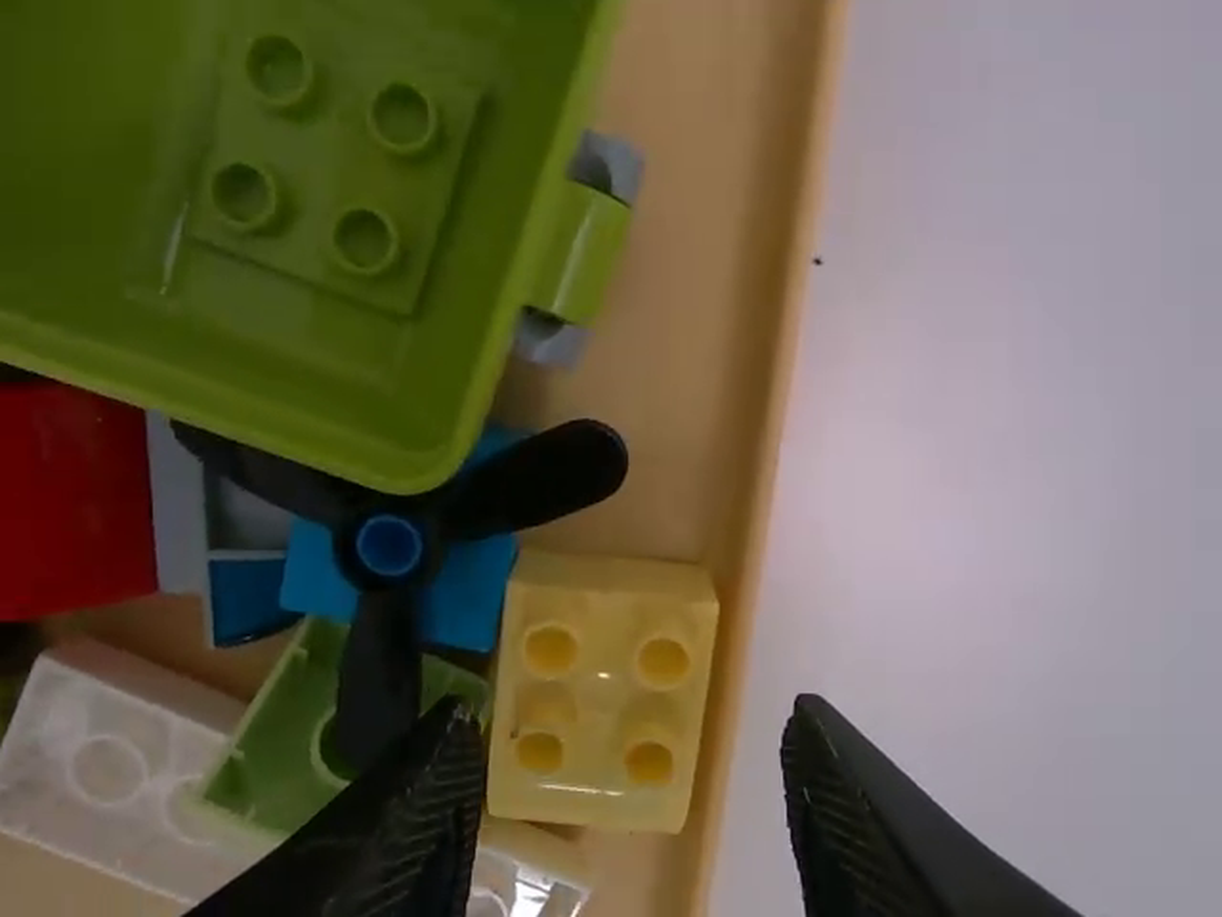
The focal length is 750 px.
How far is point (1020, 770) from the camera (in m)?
0.141
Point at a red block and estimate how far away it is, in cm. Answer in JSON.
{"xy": [75, 501], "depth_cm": 10.3}
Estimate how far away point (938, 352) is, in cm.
12.6
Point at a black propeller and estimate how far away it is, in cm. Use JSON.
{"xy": [526, 484], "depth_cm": 9.9}
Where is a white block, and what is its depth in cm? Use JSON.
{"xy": [96, 767], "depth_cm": 11.9}
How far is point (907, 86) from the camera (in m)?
0.118
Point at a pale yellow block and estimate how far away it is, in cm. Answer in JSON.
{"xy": [608, 694], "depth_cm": 11.4}
